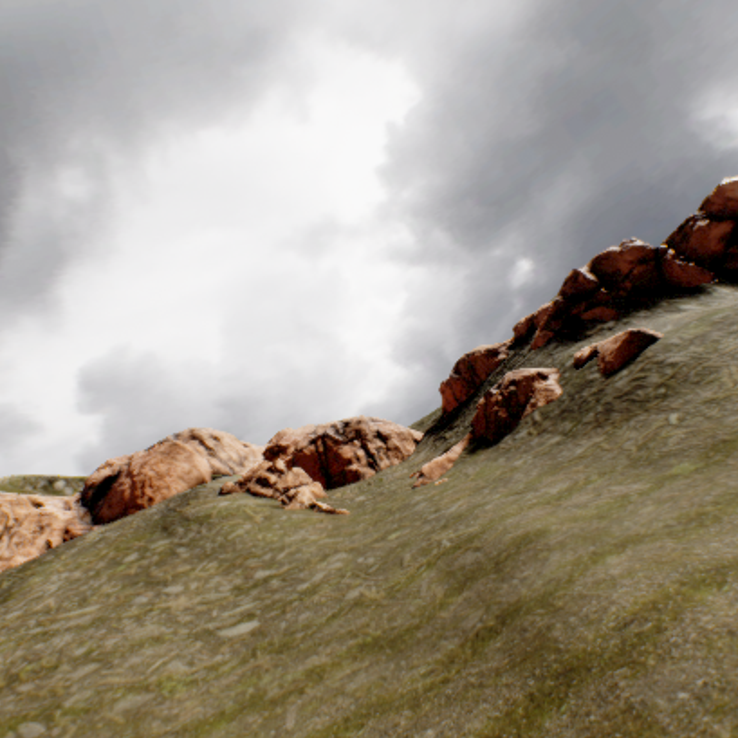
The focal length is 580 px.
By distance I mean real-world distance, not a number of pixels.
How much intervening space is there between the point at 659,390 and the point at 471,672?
16.2 m

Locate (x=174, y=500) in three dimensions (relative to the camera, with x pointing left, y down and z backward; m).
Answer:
(13.75, 9.26, -41.56)

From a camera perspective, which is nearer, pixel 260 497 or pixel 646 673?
pixel 646 673

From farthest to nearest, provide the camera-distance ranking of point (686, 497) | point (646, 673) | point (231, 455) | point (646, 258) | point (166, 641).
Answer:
1. point (231, 455)
2. point (646, 258)
3. point (166, 641)
4. point (686, 497)
5. point (646, 673)

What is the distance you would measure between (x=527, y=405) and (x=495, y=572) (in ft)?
60.1

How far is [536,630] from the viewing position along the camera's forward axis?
10.6 meters

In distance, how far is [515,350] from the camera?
43668 millimetres

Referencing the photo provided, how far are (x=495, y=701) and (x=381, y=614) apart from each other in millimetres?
6920

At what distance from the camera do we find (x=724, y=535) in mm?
10905

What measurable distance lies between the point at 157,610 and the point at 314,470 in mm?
21183

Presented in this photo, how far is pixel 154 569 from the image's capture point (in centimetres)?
2788

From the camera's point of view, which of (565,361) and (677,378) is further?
(565,361)

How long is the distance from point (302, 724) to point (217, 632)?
8709 millimetres

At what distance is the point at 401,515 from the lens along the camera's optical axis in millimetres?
26225

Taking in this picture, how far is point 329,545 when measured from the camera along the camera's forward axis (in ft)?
82.5

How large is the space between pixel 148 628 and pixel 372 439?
25.0 meters

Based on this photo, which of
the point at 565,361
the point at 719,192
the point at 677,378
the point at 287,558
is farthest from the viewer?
the point at 719,192

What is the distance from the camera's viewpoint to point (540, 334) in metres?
38.7

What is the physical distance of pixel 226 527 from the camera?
3106cm

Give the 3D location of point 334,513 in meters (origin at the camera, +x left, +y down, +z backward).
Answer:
(1.85, 7.86, -32.05)

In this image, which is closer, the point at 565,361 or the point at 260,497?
the point at 565,361

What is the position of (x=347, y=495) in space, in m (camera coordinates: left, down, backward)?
(1.38, 8.19, -38.13)

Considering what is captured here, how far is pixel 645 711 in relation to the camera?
7.27 m
